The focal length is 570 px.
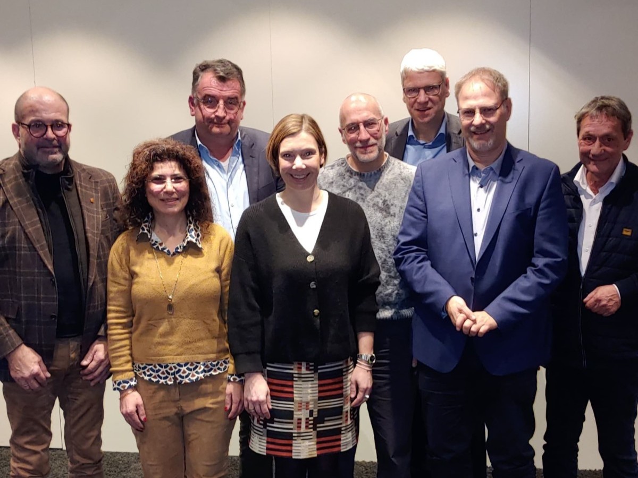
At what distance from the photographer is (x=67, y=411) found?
232 centimetres

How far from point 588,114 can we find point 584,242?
541 millimetres

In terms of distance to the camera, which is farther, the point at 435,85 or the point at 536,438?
the point at 536,438

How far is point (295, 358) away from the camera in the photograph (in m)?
1.97

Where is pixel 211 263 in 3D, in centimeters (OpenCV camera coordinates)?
(-39, 9, 208)

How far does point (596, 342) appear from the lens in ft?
7.42

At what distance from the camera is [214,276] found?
207 centimetres

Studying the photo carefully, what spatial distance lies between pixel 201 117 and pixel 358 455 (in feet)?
7.62

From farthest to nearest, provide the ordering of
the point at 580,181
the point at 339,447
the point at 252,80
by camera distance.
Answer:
the point at 252,80, the point at 580,181, the point at 339,447

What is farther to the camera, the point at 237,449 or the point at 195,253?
the point at 237,449

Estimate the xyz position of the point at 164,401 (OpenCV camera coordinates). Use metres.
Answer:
(-0.55, 0.58, 2.04)

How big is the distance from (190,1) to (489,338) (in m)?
2.65

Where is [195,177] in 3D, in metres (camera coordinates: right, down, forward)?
(-0.46, -0.23, 2.13)

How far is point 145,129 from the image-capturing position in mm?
3564

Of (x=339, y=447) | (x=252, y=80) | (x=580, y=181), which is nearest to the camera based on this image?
(x=339, y=447)

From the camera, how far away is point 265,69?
11.4 ft

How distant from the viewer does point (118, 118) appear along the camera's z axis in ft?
11.7

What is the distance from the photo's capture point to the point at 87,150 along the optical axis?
11.9 feet

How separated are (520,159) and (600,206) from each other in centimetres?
49

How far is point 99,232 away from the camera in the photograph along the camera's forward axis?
7.32 feet

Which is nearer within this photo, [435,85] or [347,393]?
[347,393]

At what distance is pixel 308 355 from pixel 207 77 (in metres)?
1.26

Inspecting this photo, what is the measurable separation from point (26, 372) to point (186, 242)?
0.78 meters
